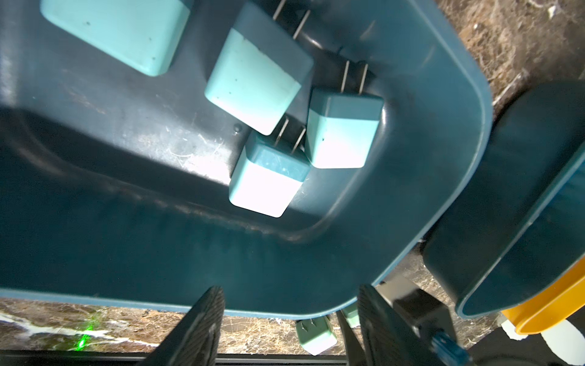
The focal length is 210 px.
**What's the fingertip-to-target distance if the target is the teal bin @ (506, 240)? Use centimeters.**
19.4 centimeters

